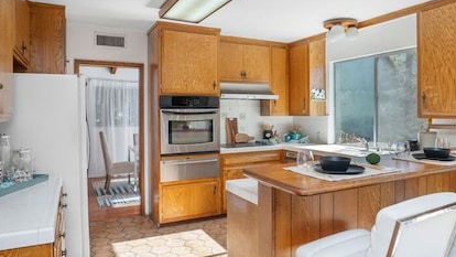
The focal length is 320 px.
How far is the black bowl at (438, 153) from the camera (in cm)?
213.3
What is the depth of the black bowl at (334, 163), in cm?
165.9
